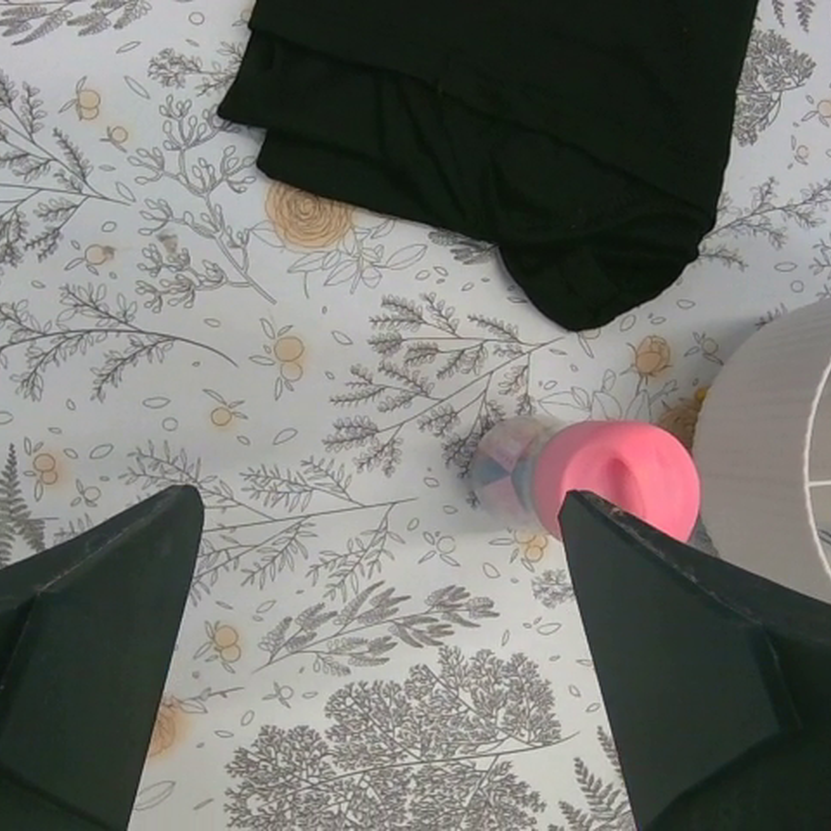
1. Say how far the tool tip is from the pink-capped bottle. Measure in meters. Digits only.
0.088
